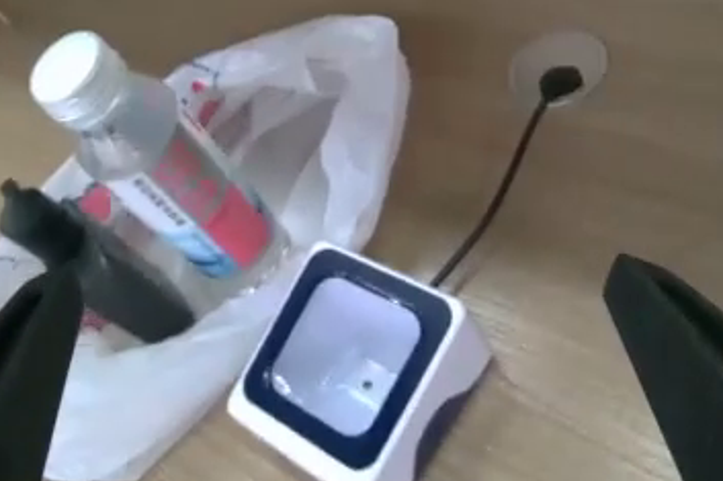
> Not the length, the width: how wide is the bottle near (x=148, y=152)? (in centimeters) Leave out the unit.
5.4
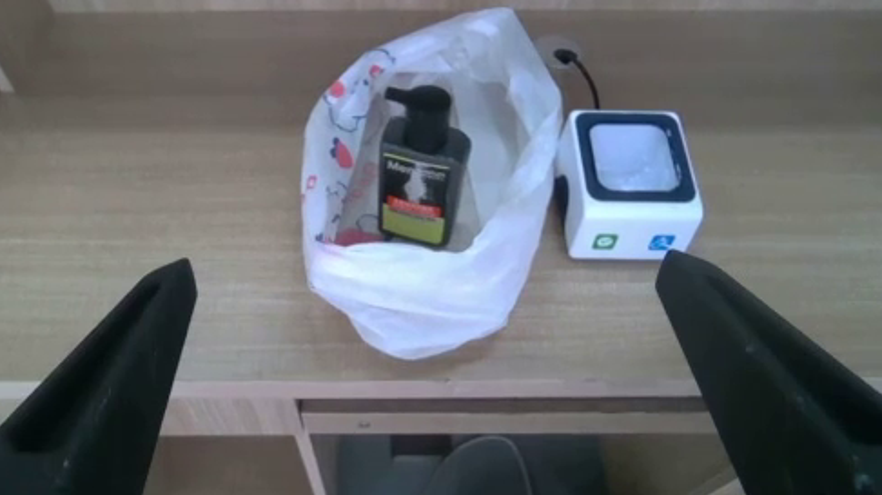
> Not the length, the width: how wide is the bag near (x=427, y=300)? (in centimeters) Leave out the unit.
19.0
